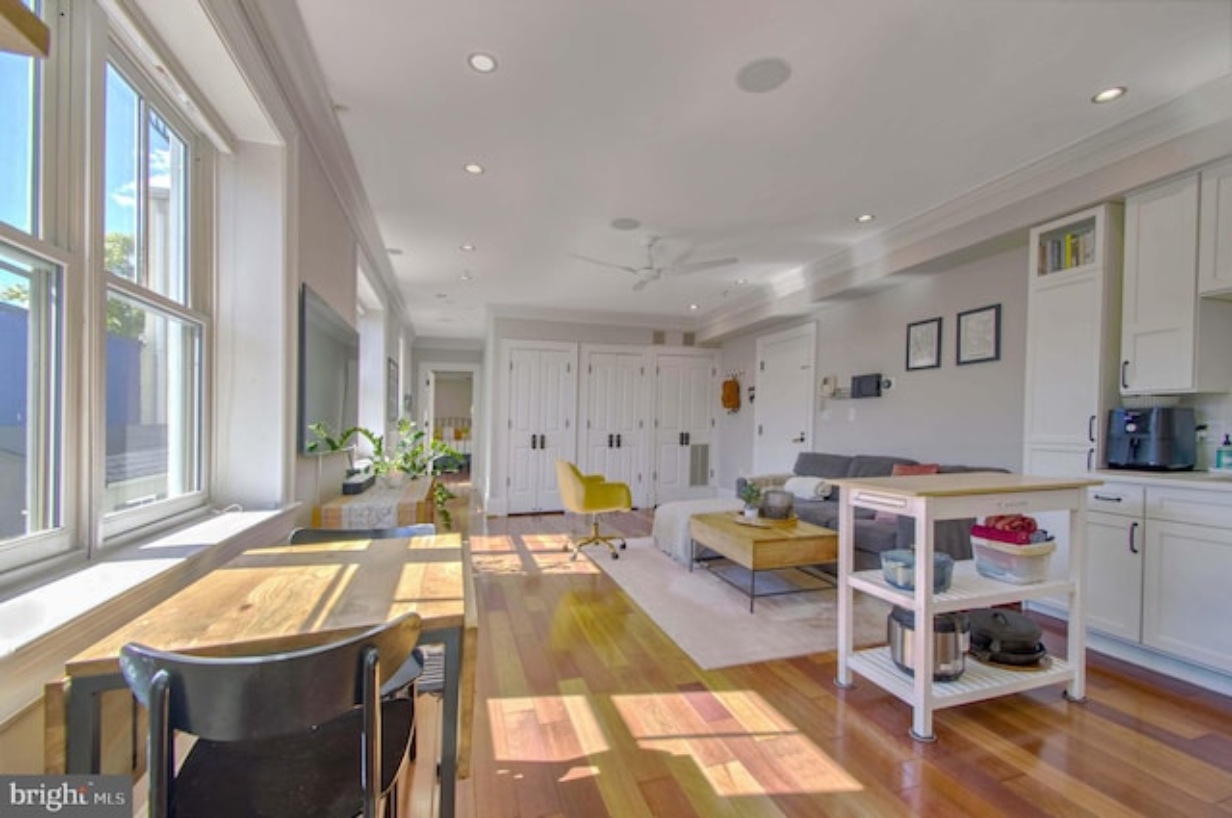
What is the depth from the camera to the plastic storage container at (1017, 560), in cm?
222.5
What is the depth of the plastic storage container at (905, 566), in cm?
213.9
